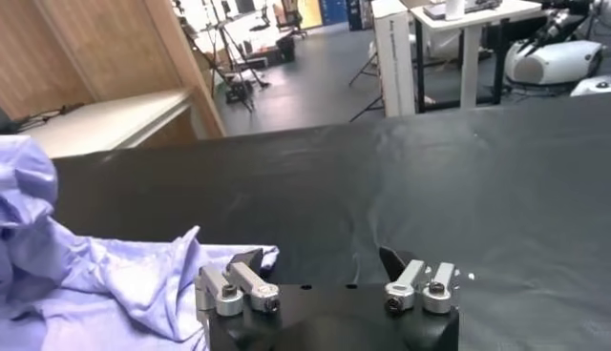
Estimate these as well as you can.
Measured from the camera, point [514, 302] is 26.8 cm away.
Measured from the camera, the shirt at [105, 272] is 36.2 cm away.
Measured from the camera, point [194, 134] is 140.0 cm away.
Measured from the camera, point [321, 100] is 321.9 cm away.
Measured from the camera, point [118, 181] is 66.6 cm away.
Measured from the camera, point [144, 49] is 149.9 cm away.
